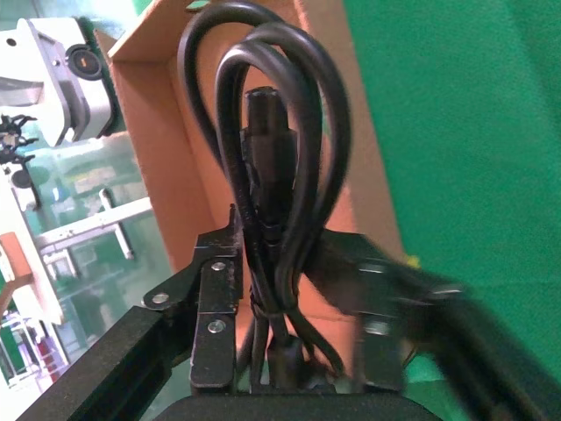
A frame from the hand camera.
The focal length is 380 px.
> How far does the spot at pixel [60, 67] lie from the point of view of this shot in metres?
1.97
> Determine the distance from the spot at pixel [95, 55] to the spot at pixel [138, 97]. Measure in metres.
2.22
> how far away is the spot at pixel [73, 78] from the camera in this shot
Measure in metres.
1.99
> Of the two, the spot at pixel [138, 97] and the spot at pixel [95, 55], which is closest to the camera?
spot at pixel [138, 97]
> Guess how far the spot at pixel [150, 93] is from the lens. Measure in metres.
0.31
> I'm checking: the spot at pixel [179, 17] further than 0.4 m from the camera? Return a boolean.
False
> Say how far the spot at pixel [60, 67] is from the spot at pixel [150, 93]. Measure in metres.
2.10
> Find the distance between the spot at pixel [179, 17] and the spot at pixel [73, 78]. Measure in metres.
2.12
